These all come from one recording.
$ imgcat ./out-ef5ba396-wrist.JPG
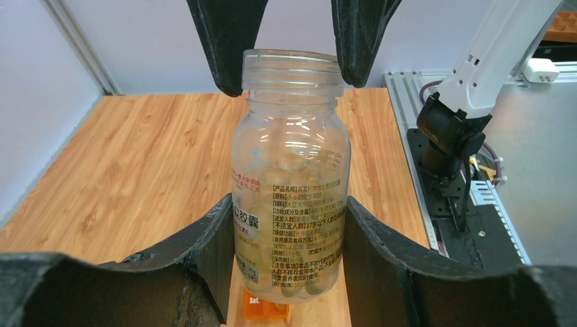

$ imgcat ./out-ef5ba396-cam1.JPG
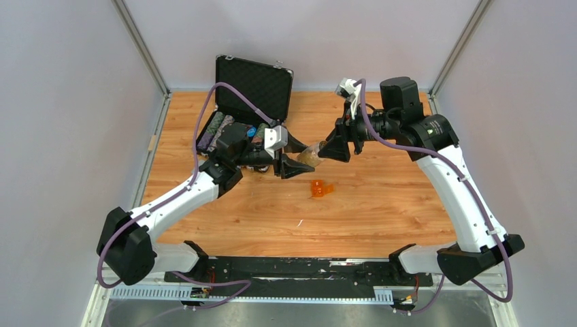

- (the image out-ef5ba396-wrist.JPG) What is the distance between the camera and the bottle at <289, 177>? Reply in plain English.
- Somewhere near 0.103 m.
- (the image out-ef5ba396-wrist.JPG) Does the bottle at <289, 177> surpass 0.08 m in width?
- No
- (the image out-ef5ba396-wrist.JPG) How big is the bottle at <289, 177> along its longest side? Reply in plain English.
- 0.097 m.
